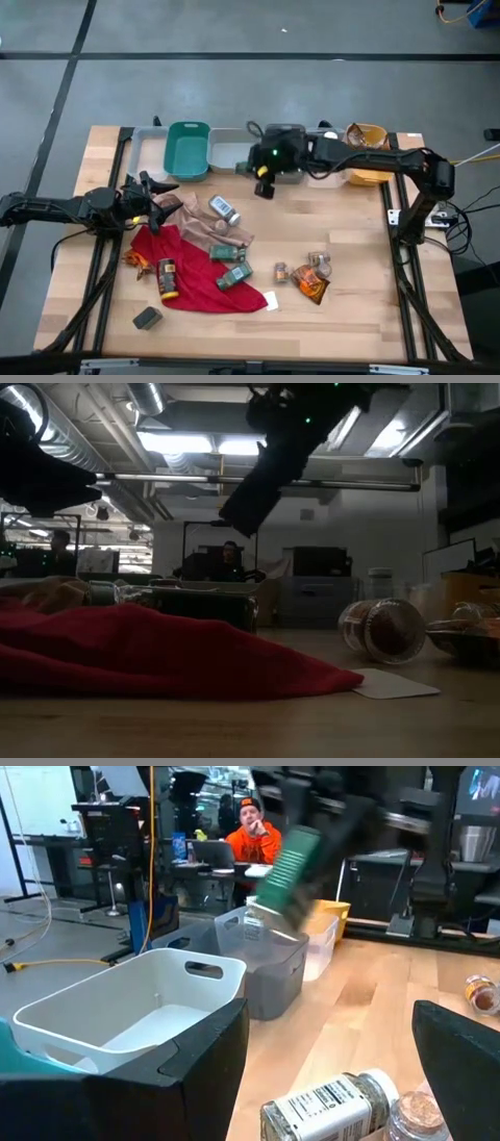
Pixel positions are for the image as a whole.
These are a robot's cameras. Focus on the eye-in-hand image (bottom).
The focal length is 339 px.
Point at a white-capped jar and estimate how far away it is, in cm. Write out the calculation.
Position in the image: (333, 1101)
Edges: (264, 1104), (393, 1104)
Apparent size = 393 − 264 = 129 px
Real size ≈ 10.3 cm
Depth = focal length × real size / apparent size = 339 × 10.3 / 129 = 27.1 cm
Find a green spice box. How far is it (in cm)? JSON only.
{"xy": [288, 868], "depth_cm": 27.4}
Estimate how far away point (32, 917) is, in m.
3.70
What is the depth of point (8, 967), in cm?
248.1
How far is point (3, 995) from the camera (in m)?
2.13
